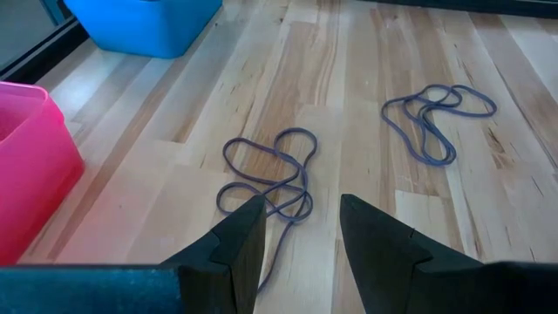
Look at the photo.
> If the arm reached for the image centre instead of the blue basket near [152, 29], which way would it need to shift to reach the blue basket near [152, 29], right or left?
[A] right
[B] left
B
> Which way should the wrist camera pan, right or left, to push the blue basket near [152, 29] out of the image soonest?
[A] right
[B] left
A
